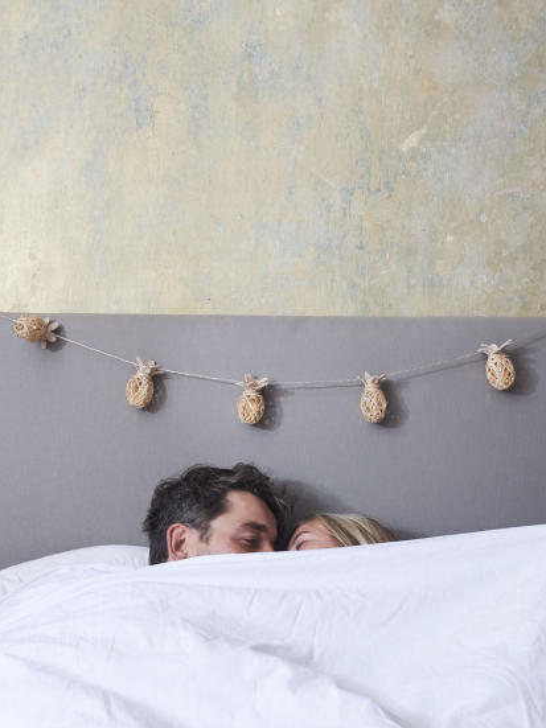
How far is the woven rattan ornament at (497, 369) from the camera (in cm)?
159.1
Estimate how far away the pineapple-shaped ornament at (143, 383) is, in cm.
161.5
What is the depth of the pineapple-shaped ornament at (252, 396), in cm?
160.5
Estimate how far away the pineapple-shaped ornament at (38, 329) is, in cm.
162.9
